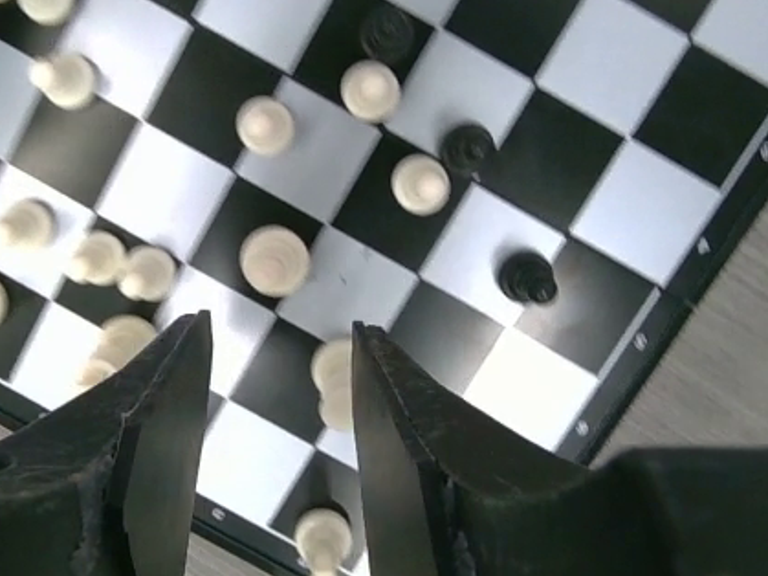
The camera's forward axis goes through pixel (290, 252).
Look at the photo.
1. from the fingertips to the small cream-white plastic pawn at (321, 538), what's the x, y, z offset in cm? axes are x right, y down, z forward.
(1.2, 6.9, 6.8)
